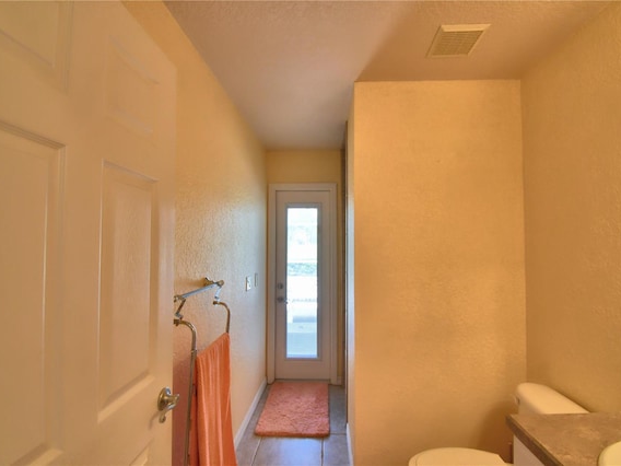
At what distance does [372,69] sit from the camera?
1618 mm

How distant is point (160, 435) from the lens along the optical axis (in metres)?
0.91

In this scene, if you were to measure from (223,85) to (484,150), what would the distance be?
162 centimetres

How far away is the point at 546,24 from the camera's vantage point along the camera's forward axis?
1.26 meters

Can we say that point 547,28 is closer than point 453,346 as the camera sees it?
Yes

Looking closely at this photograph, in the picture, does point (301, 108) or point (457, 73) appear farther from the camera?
point (301, 108)

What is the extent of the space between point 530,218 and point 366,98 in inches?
45.0

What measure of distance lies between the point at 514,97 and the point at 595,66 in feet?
1.63

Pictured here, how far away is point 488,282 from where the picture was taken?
1642 millimetres

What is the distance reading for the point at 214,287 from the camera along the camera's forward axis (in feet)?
5.47

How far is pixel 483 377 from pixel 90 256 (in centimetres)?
192

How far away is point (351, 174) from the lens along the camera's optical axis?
1.91 m

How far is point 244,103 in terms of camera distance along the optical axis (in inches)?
82.1

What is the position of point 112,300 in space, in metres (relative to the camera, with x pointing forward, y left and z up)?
(0.71, 0.47, -0.16)

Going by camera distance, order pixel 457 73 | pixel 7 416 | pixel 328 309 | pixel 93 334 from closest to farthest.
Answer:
pixel 7 416 < pixel 93 334 < pixel 457 73 < pixel 328 309

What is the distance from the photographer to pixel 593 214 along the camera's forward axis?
1183 mm

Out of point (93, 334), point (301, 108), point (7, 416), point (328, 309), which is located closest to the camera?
point (7, 416)

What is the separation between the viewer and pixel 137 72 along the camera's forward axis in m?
0.82

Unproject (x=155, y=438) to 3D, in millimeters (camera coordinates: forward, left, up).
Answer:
(885, 456, -606)

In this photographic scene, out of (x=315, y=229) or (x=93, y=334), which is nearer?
(x=93, y=334)

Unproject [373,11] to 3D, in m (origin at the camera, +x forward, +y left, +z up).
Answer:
(1.22, -0.26, 0.92)

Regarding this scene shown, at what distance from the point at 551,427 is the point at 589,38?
1532 mm

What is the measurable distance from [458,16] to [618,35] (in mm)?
593
